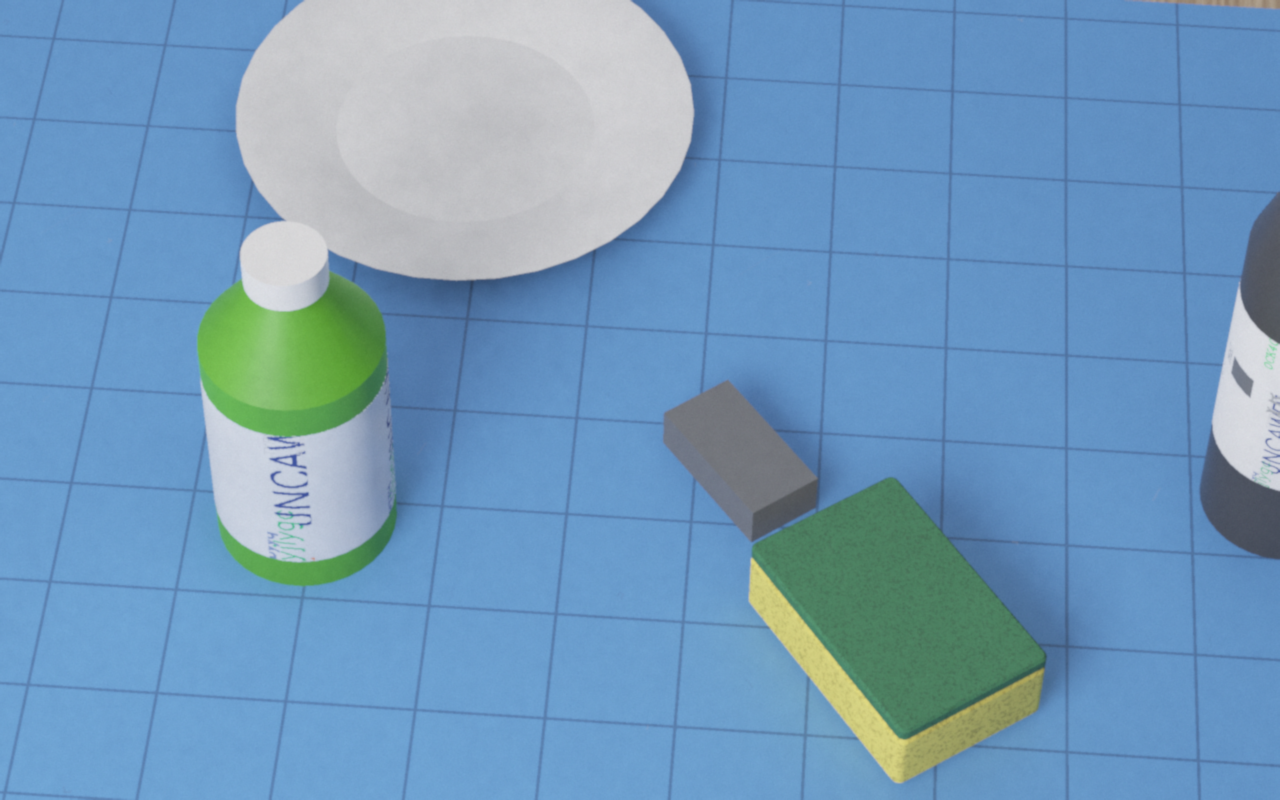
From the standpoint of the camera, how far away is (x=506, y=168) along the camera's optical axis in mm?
1527

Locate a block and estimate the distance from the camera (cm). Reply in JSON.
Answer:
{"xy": [740, 460], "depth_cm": 141.4}

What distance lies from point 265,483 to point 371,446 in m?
0.040

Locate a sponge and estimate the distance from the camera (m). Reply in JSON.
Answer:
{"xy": [896, 629], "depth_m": 1.345}

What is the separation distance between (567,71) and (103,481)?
27.5cm

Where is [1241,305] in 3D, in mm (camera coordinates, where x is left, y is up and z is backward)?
(-212, 33, -1338)

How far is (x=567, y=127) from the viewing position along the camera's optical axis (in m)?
1.543

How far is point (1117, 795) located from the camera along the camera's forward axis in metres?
1.341

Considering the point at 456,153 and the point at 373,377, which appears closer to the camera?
the point at 373,377

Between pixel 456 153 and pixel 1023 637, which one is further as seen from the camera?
pixel 456 153

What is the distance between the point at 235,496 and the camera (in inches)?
53.89

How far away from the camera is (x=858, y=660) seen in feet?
4.383

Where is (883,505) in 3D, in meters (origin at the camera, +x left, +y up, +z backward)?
(-0.089, -0.038, -1.381)

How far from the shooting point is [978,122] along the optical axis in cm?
155.3

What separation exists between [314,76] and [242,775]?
1.109 ft

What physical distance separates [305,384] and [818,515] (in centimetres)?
19.7

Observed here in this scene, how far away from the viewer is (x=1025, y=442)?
56.85 inches

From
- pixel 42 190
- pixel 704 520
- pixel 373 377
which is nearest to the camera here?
pixel 373 377

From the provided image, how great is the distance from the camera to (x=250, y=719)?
4.454ft
